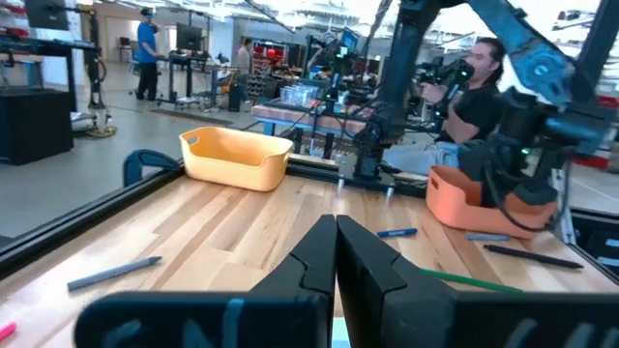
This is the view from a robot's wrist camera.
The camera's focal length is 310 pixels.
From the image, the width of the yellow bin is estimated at 196mm.
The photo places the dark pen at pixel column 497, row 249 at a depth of 492mm.
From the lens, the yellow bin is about 576mm away.
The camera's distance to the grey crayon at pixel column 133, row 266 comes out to 336mm.
